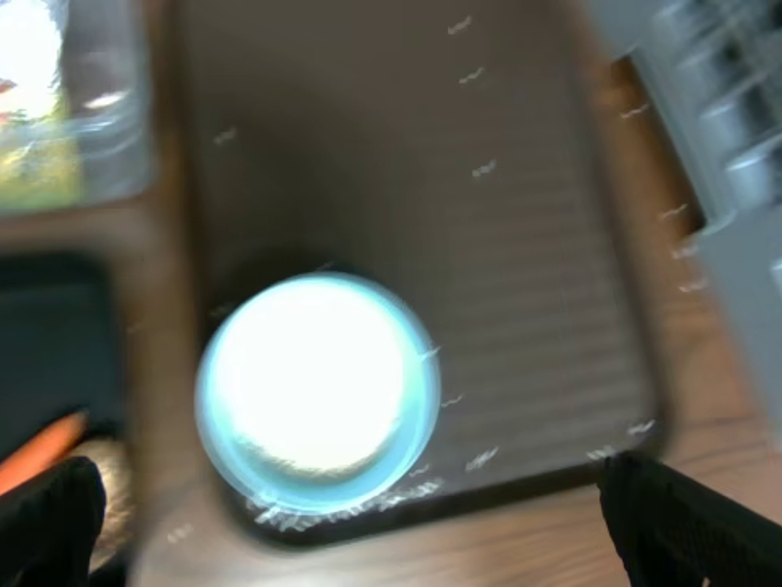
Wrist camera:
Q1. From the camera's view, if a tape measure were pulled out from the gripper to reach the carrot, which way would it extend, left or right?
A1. left

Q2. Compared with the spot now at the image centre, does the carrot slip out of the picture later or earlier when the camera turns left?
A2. later

